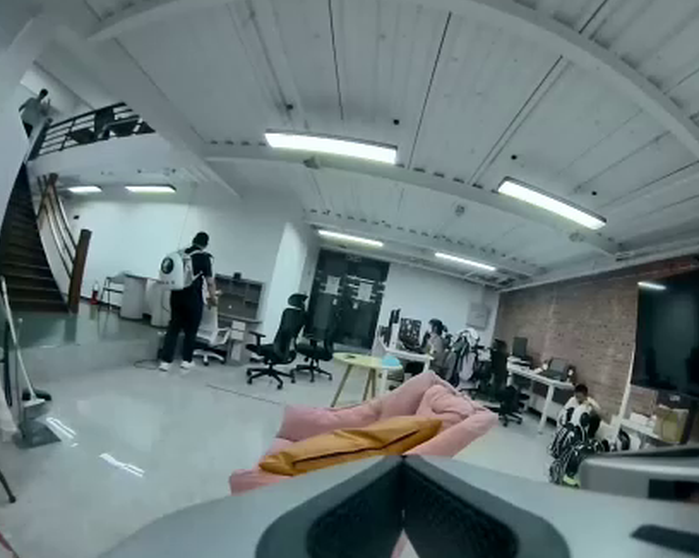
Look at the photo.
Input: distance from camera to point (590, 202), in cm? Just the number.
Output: 227.9
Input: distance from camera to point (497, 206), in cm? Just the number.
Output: 282.2
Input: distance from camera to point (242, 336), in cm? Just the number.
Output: 363.0
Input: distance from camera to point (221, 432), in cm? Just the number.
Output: 168.7
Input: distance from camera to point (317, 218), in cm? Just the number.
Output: 498.3
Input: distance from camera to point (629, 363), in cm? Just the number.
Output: 196.9
